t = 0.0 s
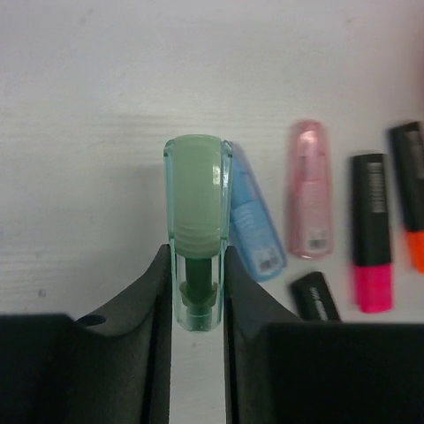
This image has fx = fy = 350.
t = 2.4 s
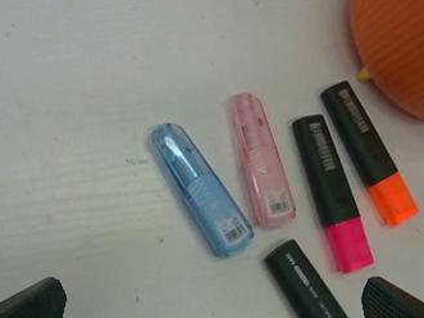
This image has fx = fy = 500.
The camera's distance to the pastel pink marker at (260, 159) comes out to 30.6 centimeters.
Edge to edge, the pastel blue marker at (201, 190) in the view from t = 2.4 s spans 2.4 centimeters.
